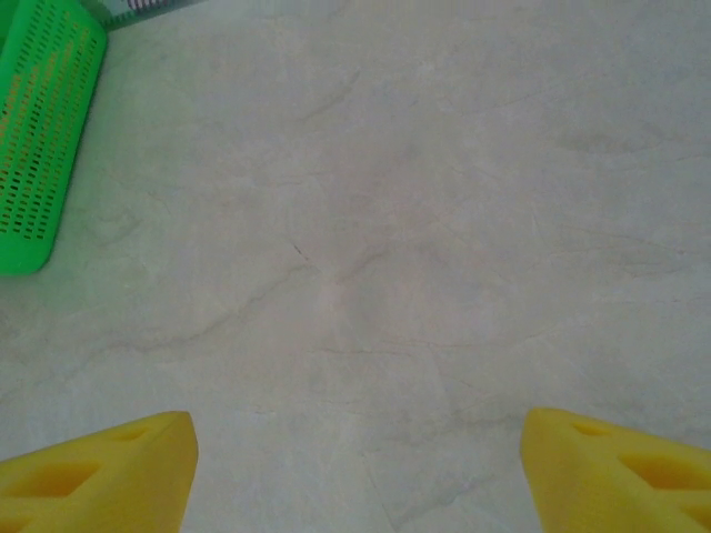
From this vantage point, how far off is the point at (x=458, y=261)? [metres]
0.255
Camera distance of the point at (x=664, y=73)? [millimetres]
226
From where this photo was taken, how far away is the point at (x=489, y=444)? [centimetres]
22.6
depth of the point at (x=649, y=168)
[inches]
8.6
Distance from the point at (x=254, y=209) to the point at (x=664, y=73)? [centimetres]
27.2
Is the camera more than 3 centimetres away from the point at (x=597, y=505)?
Yes.
